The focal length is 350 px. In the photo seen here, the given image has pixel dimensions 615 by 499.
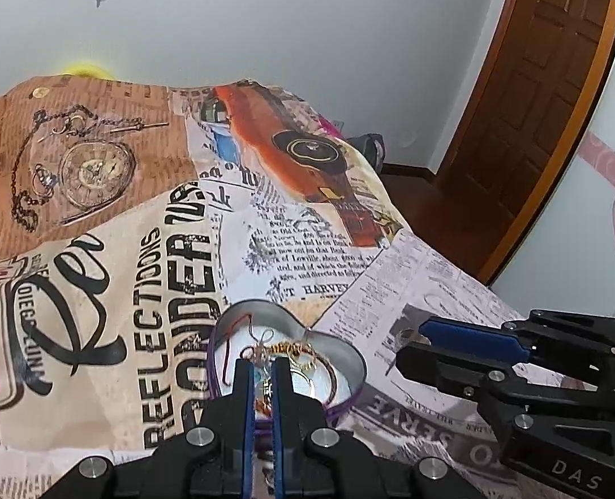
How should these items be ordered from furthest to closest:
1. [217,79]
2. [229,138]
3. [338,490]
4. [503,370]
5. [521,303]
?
1. [217,79]
2. [521,303]
3. [229,138]
4. [503,370]
5. [338,490]

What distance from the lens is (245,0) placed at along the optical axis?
113.6 cm

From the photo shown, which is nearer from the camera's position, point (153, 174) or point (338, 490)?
point (338, 490)

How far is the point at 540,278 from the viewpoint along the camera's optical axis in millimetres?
1071

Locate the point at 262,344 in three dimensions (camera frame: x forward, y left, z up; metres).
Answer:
(0.220, 0.029, -0.062)

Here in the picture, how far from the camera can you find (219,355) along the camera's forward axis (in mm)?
201

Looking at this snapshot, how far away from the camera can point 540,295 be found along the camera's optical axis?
3.500 feet

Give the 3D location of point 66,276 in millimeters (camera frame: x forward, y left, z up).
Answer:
(248, 207, -19)

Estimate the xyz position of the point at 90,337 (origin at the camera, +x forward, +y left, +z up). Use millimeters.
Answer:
(219, 162, -64)

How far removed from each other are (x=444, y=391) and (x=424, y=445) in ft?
0.310

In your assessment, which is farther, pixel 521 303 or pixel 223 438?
pixel 521 303

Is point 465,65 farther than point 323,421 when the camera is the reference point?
Yes

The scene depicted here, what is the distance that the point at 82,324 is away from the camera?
8.99 inches

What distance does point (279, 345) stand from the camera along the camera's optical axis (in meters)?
0.221

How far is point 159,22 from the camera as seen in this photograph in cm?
104.6

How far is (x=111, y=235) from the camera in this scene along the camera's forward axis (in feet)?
1.034

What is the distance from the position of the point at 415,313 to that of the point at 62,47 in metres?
1.430

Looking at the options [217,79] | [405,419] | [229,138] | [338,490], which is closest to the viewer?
[338,490]

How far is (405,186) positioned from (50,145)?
79.66 inches

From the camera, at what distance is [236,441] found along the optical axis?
75 mm

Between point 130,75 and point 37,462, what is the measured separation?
1.414 metres

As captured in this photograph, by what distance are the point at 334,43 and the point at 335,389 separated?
64.34 inches

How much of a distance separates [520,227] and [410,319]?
1.098 m
